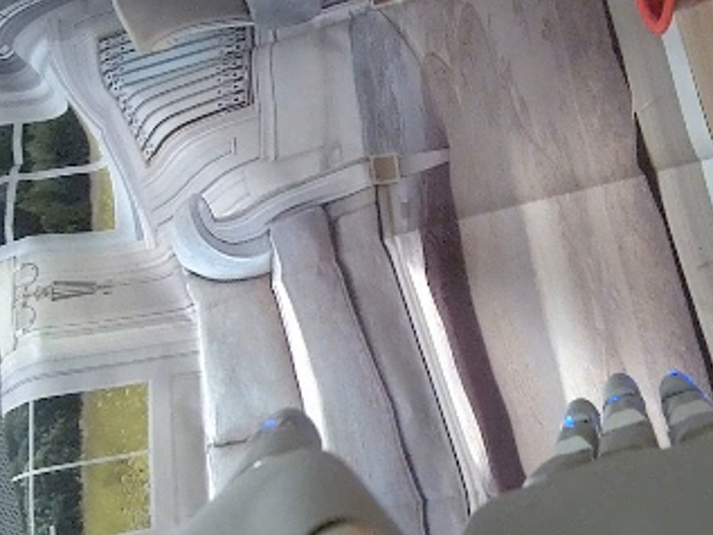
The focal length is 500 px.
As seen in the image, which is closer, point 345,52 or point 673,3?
point 673,3

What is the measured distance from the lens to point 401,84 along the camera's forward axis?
0.495 metres

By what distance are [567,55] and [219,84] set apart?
1.150ft

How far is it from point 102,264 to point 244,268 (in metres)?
0.239

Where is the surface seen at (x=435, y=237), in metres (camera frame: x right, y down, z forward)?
(0.070, -0.024, 0.432)

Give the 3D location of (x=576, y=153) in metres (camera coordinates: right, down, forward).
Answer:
(0.190, -0.092, 0.408)

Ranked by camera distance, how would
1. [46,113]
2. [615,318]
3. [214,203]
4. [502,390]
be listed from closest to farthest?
[615,318], [502,390], [214,203], [46,113]

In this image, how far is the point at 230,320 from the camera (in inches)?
24.27

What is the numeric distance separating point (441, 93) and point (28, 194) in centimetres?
57.8

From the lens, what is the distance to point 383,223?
18.03 inches

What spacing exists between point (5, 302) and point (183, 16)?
0.388 metres

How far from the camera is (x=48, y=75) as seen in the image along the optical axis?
2.511ft

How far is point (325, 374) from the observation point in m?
0.508

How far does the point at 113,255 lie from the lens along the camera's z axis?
2.406ft

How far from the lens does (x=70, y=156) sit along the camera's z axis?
2.620 ft

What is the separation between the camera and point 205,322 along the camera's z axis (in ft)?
2.133

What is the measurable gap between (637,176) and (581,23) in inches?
5.94

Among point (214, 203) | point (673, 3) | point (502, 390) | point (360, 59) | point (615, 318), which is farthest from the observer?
point (214, 203)

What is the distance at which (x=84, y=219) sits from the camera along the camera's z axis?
2.499ft

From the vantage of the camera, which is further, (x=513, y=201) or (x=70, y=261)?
(x=70, y=261)

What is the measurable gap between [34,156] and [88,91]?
167 millimetres

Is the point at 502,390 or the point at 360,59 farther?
the point at 360,59

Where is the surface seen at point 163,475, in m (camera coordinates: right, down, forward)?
(-0.210, 0.221, 0.625)
